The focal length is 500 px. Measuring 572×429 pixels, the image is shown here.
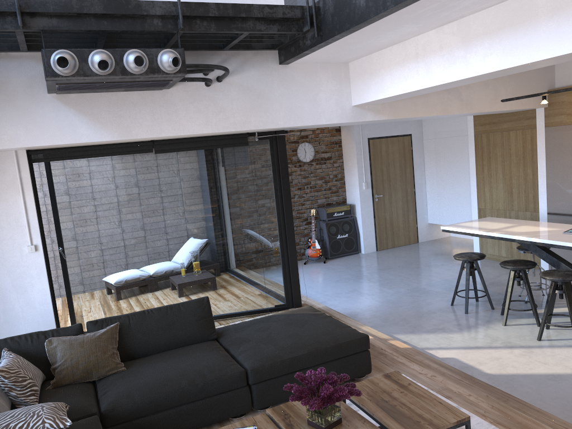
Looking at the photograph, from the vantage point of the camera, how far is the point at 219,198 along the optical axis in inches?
218

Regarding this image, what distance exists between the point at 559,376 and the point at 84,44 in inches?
186

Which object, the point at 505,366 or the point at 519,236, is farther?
the point at 519,236

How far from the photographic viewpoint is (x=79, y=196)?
5.34m

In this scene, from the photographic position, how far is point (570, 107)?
246 inches

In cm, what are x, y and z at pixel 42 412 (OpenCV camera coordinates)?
(-136, 106, 275)

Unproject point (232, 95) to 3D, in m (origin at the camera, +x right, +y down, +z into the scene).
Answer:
(-0.51, -1.21, 4.73)

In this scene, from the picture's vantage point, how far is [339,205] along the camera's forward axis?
9277 millimetres

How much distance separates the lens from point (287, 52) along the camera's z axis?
4704 mm

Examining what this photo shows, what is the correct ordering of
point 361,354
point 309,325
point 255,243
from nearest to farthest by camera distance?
point 361,354 < point 309,325 < point 255,243

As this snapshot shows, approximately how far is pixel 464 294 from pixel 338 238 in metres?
3.17

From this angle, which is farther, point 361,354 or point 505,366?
point 505,366

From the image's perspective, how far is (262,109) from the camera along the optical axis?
16.0 feet

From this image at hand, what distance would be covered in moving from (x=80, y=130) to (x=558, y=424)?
4190mm

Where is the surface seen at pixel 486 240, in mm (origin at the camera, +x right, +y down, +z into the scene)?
(3167, 290, 7832)

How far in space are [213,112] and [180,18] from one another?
1092 mm

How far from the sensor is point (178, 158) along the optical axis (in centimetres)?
543

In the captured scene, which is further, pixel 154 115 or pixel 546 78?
pixel 546 78

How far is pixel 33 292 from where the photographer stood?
4.51 m

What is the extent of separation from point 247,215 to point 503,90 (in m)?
3.57

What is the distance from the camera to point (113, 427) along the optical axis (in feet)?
10.1

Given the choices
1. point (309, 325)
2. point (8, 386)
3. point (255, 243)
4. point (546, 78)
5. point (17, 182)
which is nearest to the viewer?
point (8, 386)

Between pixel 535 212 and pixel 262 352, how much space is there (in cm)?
506
